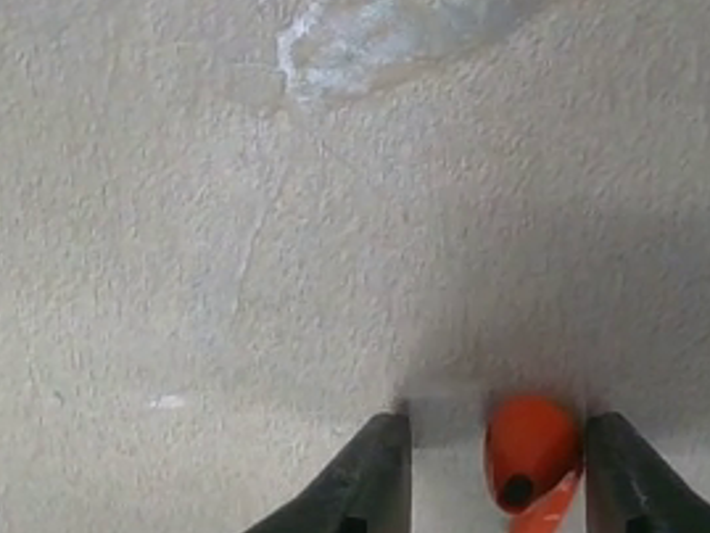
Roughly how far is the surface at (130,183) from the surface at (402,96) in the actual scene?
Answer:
3.8 centimetres
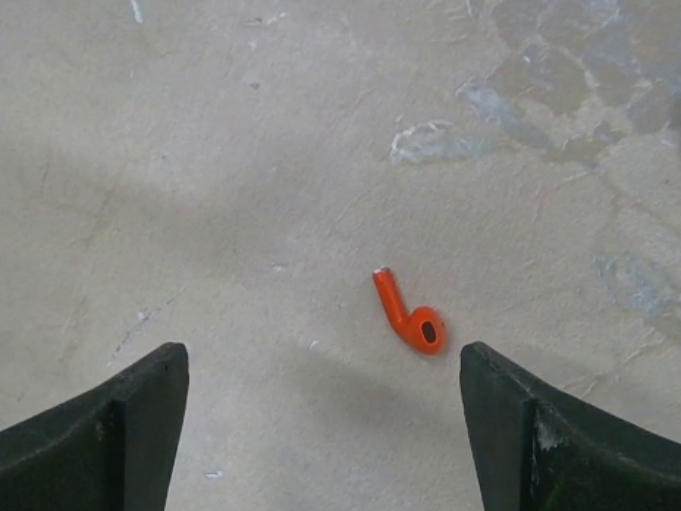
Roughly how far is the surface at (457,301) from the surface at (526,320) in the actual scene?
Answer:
2.2 centimetres
